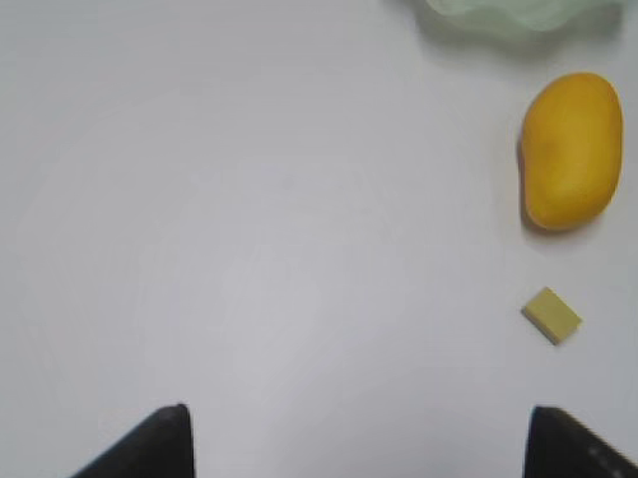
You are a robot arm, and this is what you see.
Hey, how wide's the eraser?
1: 3 centimeters
2: 2 centimeters
1

I want to know how far the eraser is from the camera.
1: 85 centimeters
2: 40 centimeters
2

Looking at this photo, what's the depth of the smooth yellow-orange mango?
1: 63 centimeters
2: 99 centimeters
3: 40 centimeters
4: 26 centimeters
3

